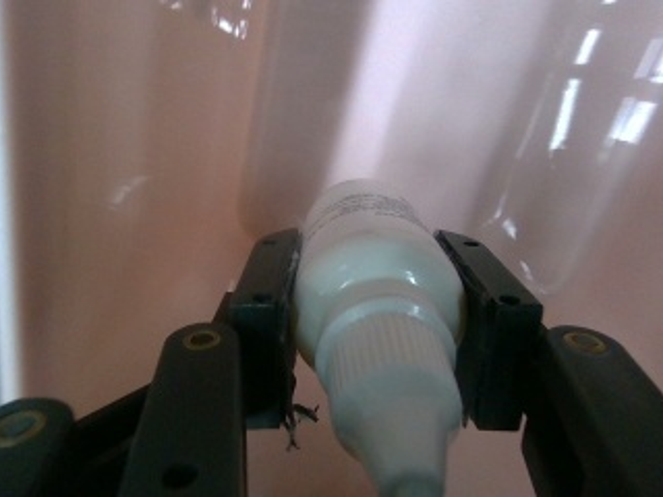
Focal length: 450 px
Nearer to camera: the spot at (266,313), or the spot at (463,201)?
The spot at (266,313).
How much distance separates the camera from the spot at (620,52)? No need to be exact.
0.16 m.
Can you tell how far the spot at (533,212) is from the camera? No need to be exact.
0.18 m.
